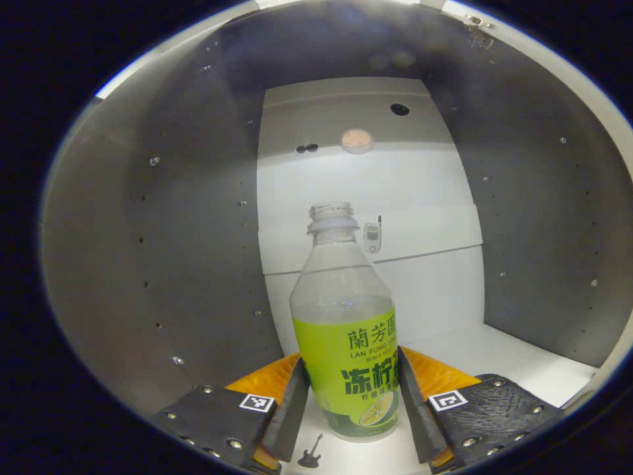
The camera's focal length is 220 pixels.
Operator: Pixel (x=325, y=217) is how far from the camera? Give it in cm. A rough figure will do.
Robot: 12 centimeters
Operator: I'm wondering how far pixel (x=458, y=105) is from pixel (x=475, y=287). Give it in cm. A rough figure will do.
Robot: 38 centimeters
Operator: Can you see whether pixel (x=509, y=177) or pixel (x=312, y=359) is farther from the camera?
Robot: pixel (x=509, y=177)
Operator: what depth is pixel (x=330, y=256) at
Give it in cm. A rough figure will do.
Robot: 11 centimeters
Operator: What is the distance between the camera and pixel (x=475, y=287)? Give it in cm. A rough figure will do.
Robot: 27 centimeters
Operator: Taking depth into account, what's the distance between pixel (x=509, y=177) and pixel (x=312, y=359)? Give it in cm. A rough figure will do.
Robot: 33 centimeters
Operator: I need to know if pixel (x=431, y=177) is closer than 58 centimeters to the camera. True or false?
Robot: true
